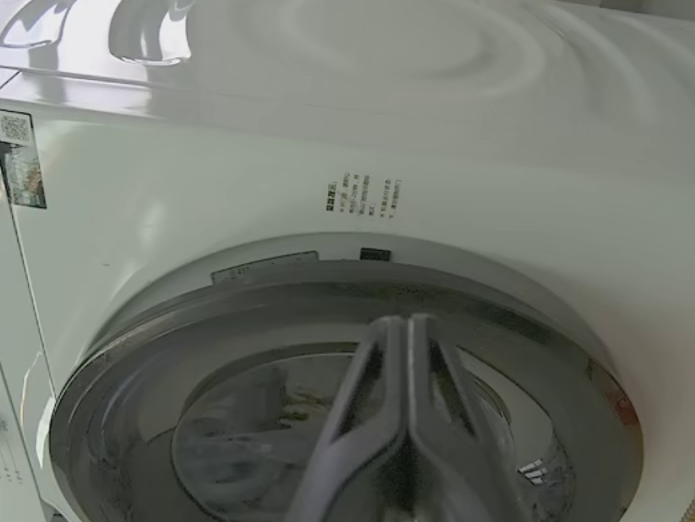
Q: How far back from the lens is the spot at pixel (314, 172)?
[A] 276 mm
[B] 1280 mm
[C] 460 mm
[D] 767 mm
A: C
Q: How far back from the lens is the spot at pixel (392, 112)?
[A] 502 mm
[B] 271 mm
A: A
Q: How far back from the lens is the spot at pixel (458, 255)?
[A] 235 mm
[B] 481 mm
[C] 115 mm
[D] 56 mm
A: B
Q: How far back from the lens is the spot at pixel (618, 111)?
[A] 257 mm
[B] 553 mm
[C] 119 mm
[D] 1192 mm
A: B
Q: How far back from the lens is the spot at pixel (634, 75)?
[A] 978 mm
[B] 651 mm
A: B
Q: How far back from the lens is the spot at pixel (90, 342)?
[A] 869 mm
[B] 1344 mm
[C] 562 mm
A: C
